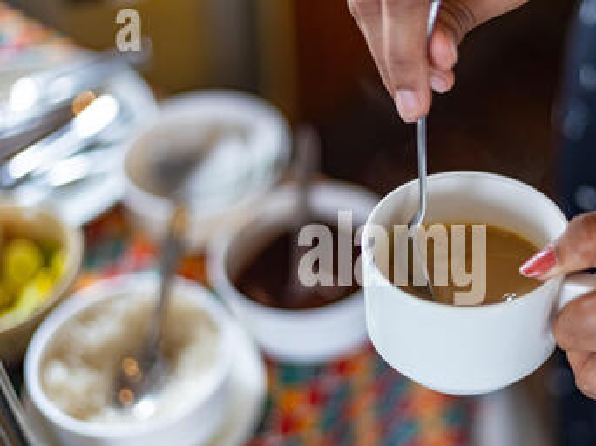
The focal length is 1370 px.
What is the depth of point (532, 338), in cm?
54.1
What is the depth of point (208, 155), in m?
0.935
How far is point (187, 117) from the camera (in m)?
0.961
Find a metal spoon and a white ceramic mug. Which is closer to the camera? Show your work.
Metal spoon: pixel (150, 354), depth ~ 76.0 cm
White ceramic mug: pixel (467, 328), depth ~ 52.6 cm
Comparison: 52.6 < 76.0
Answer: white ceramic mug
